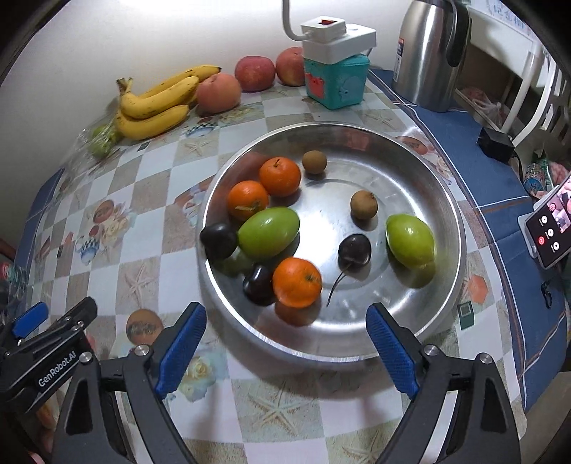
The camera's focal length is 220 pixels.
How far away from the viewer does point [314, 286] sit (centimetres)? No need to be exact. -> 15 centimetres
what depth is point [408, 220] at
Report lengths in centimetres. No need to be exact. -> 16 centimetres
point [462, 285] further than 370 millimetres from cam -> No
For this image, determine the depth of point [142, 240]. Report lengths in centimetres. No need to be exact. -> 21 centimetres
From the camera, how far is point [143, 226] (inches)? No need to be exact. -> 9 inches
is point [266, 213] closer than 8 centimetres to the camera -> No
